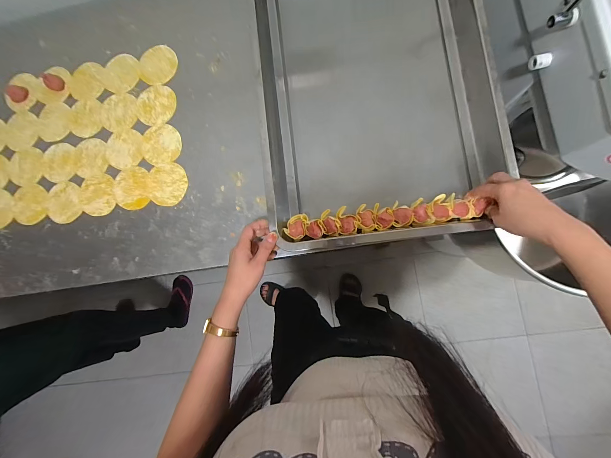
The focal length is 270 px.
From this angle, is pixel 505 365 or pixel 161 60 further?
pixel 505 365

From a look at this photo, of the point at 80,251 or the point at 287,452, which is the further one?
the point at 80,251

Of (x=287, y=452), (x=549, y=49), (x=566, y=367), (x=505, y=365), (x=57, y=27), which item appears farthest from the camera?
(x=505, y=365)

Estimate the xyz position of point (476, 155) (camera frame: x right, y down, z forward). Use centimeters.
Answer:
(29.0, -12.5, 46.2)

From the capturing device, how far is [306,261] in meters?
1.287

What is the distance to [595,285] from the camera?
0.281 meters

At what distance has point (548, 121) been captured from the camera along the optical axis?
1.682 ft

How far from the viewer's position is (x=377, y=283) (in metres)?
1.235

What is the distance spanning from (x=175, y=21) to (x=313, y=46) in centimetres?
28.7

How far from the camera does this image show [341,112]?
51.1 cm

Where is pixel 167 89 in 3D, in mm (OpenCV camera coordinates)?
(-272, -277, 539)

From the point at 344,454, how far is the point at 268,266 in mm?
1104

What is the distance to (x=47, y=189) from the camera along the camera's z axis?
1.777 feet

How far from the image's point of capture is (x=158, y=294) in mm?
1269

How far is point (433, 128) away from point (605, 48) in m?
0.237

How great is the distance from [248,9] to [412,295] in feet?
3.766

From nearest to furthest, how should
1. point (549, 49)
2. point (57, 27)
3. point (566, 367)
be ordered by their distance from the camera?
point (549, 49), point (57, 27), point (566, 367)

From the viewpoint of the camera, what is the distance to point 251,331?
121.0 centimetres

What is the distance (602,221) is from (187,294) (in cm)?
151.8

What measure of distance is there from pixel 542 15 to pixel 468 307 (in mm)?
1054

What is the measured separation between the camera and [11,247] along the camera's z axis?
1.795 feet

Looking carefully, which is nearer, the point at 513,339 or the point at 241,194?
the point at 241,194

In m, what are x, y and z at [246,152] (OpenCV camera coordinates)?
(-0.111, -0.145, 0.518)
